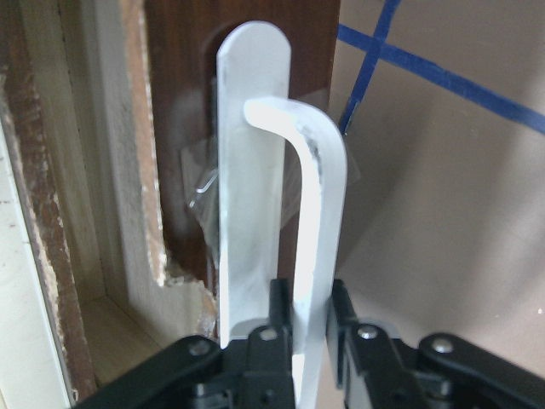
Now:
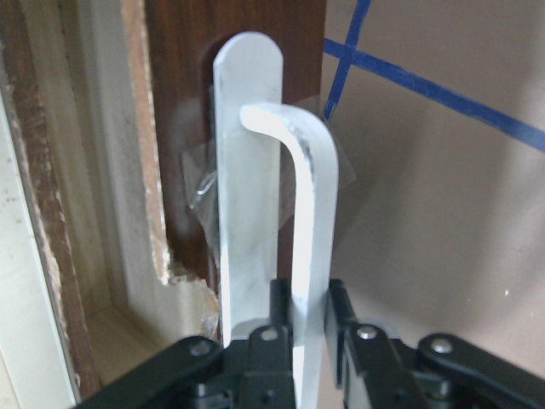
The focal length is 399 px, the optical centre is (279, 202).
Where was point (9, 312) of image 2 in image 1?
[1, 324]
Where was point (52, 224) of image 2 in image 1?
[49, 230]
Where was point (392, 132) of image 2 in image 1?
[422, 134]
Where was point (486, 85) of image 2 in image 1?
[533, 86]
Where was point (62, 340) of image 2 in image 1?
[59, 353]
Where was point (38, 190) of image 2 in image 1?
[34, 193]
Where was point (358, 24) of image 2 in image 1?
[389, 14]
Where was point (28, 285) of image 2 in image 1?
[22, 295]
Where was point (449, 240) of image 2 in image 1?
[479, 254]
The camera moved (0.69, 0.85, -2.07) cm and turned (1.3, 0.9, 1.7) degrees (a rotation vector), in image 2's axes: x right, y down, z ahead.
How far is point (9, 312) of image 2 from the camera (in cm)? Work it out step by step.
Same point in image 1: (1, 324)
Lens distortion: small
With the camera's turn undone = (1, 324) rotated by (-1.3, -0.9, -1.7) degrees = (-7, 344)
Shift in y = 344 - 312 = 32 px
Pixels from centre = 344 - 202 = 142 px
Depth = (focal length * move down - pixels from centre * move ahead) / shift = (399 * 0.85 - 142 * (-2.07)) / 32 = (339.15 - (-293.94)) / 32 = 633.09 / 32 = 19.8 cm
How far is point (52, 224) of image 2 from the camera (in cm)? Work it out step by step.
Same point in image 1: (49, 230)
Lens distortion: small
With the camera's turn undone = (49, 230) rotated by (-1.3, -0.9, -1.7) degrees = (41, 246)
Shift in y = 246 - 224 = 22 px
Pixels from centre = 246 - 202 = 44 px
Depth = (focal length * move down - pixels from centre * move ahead) / shift = (399 * 0.85 - 44 * (-2.07)) / 22 = (339.15 - (-91.08)) / 22 = 430.23 / 22 = 19.6 cm
